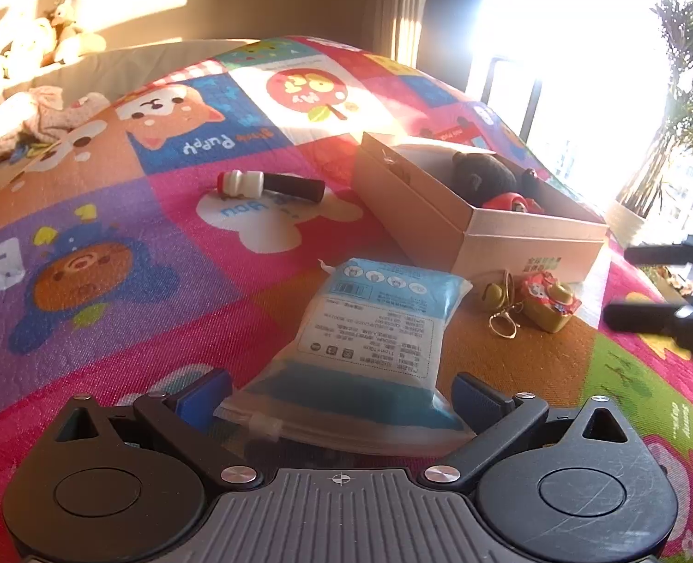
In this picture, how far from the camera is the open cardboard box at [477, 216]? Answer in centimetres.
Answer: 20.3
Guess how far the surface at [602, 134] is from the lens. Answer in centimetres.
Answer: 196.2
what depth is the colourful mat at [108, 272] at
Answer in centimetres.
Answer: 19.8
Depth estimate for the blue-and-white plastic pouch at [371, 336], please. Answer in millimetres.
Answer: 132
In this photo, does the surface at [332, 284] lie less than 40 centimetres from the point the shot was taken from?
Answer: yes
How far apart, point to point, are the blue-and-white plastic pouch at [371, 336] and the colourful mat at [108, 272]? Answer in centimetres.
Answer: 18.9
